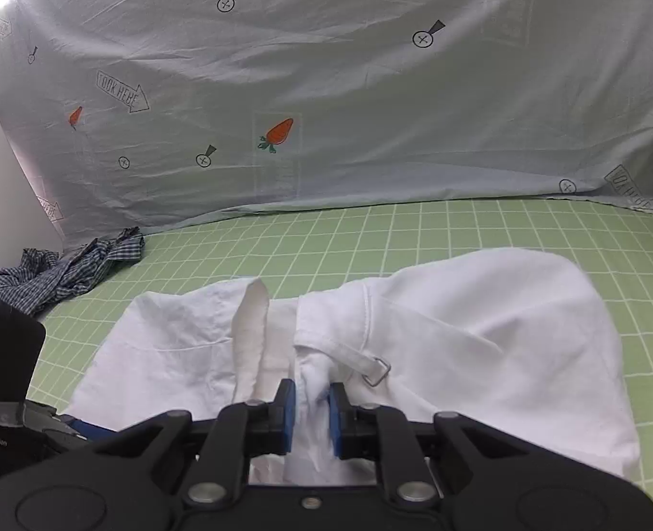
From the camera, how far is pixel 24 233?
67.2cm

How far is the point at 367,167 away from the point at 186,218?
357mm

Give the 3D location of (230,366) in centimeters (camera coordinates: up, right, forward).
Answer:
(-7.3, -7.0, 24.9)

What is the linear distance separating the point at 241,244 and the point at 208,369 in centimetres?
28.6

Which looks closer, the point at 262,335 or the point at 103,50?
the point at 262,335

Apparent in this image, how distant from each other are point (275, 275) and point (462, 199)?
29.1 cm

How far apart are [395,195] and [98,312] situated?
48.6 centimetres

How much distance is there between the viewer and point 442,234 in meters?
0.429

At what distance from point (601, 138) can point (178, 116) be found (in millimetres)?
658

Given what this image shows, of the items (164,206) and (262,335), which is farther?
(164,206)

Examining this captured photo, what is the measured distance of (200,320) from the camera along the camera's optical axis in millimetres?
279

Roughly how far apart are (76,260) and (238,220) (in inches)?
13.17

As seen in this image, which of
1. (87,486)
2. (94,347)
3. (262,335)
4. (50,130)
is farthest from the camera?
(50,130)

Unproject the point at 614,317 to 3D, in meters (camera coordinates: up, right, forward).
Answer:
(-0.040, 0.272, 0.255)

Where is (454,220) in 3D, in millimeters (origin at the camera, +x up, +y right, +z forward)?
(62, 169, 452)

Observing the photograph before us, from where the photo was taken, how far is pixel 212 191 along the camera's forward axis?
0.612m

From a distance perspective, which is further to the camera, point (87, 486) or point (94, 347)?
point (94, 347)

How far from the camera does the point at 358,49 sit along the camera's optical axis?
0.436 metres

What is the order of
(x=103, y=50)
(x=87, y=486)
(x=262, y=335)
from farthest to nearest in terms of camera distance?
1. (x=103, y=50)
2. (x=262, y=335)
3. (x=87, y=486)

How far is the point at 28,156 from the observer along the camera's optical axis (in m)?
0.667

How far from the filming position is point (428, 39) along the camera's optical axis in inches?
15.88

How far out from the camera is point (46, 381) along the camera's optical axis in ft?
1.168

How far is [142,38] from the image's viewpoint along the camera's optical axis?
0.460m
